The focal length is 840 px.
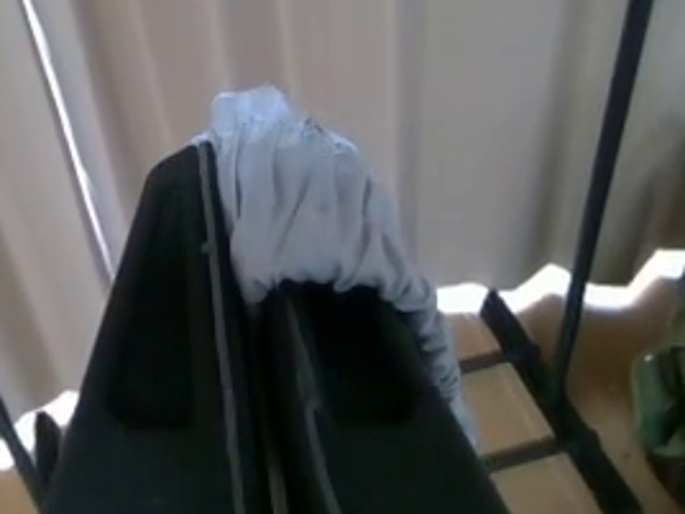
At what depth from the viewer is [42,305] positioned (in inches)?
46.17

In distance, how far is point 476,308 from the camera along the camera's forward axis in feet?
4.803

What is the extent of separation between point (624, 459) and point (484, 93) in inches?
21.69

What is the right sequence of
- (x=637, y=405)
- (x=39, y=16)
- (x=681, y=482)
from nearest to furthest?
1. (x=39, y=16)
2. (x=637, y=405)
3. (x=681, y=482)

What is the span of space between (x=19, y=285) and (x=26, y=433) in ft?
0.985

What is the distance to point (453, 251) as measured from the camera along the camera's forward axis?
4.499 ft

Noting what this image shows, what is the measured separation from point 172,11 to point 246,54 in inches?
4.07

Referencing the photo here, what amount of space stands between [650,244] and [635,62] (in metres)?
0.582

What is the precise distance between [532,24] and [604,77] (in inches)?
5.90

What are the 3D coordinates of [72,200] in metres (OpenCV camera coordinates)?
(-0.335, -0.070, 1.003)

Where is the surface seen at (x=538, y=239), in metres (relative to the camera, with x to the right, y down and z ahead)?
(0.290, -0.031, 1.393)

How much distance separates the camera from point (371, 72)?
1.016m

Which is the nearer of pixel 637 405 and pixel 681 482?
pixel 637 405

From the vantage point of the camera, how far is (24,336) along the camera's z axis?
1.207 meters

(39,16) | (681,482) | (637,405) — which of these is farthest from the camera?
(681,482)

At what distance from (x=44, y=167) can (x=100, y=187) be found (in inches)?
2.90

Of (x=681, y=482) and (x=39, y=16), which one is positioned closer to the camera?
(x=39, y=16)

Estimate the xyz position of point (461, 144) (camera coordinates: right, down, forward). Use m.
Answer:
(0.154, -0.157, 1.203)

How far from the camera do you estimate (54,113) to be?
2.967 ft

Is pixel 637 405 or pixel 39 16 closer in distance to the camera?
pixel 39 16

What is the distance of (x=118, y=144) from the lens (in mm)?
981

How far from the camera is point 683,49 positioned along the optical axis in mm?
1159

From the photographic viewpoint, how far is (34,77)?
0.866 meters
